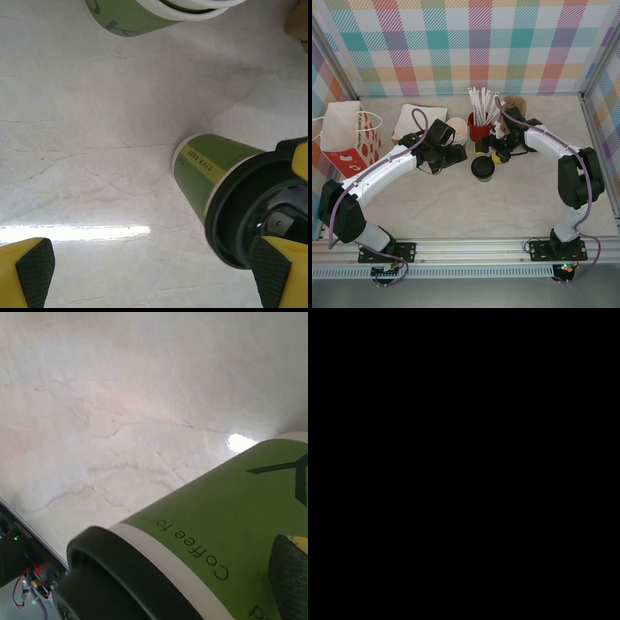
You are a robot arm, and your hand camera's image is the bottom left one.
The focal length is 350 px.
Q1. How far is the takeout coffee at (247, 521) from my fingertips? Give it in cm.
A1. 3.7 centimeters.

